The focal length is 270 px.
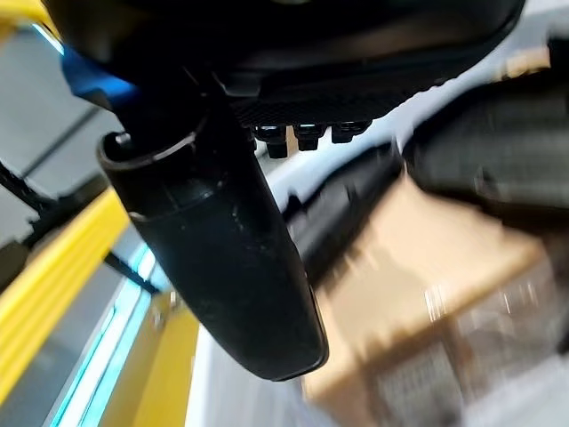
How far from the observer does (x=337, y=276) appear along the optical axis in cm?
27.9

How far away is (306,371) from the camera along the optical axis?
0.078 metres

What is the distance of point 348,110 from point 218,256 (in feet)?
0.146

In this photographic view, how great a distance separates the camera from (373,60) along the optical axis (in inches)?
1.82

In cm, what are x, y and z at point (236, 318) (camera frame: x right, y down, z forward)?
(-1.1, 2.3, 6.3)

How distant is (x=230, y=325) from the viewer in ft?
0.209

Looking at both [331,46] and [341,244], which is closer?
[331,46]

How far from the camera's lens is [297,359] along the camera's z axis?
73 mm

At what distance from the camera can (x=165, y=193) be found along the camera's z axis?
0.161 ft

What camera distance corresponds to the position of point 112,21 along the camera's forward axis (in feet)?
0.122

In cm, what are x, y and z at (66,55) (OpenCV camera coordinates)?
(-3.6, -2.7, 4.4)

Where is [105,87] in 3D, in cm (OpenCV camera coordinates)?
(-3.1, -2.3, 4.7)

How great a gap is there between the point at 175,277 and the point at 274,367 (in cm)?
3.9

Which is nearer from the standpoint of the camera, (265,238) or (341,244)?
(265,238)

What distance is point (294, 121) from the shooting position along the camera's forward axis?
69 mm

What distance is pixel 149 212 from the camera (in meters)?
0.050

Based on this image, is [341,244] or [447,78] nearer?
[447,78]

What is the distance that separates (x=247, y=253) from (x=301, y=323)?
0.085 ft

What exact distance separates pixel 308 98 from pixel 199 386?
0.716 ft

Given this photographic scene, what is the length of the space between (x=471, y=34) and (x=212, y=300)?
0.224 feet
